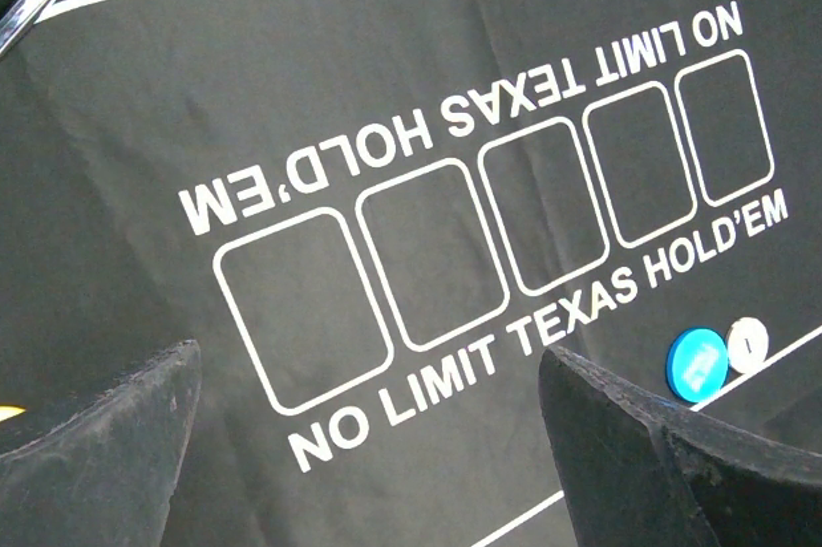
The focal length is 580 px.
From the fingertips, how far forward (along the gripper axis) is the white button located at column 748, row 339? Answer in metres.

0.149 metres in the pointing direction.

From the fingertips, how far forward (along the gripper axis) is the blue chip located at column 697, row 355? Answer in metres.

0.129 metres in the pointing direction.

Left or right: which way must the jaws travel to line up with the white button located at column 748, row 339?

right

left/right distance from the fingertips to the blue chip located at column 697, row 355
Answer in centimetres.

Roughly 21.9 centimetres right for the blue chip located at column 697, row 355.

